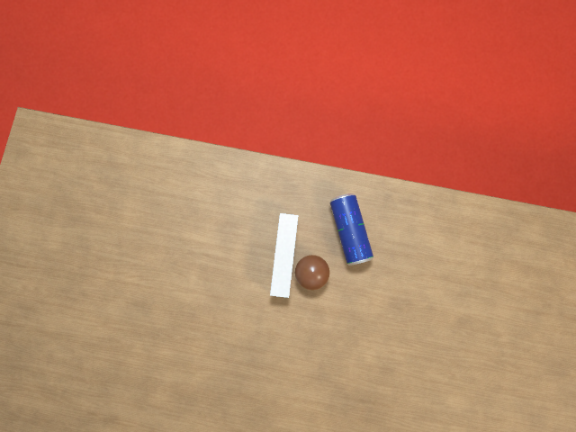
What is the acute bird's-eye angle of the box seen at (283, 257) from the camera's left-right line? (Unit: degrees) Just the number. 83
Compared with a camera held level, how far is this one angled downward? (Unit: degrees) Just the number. 82
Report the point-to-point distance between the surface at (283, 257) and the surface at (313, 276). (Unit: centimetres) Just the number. 6.9
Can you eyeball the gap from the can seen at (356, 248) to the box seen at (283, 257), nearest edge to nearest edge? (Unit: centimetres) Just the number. 6.8
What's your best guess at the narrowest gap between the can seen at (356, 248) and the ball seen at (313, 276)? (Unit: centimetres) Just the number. 3.7
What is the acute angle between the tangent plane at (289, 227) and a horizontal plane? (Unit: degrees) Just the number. 0
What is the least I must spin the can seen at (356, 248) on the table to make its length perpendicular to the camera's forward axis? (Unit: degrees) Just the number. 75
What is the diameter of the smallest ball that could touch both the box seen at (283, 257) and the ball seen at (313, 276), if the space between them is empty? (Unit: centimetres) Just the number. 0.6
